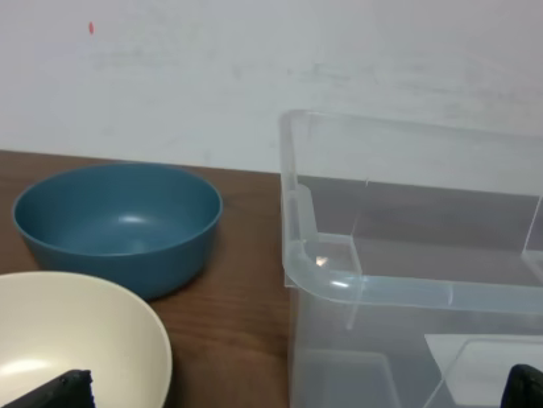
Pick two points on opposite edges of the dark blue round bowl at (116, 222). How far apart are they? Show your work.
Actual span ≈ 16.2 cm
Opposite edges: (23, 193), (211, 248)
Span in the image = √((211 − 23)² + (248 − 193)²) = 196 px
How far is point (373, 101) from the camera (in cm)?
54.6
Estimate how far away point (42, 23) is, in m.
0.491
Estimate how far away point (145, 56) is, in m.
0.511
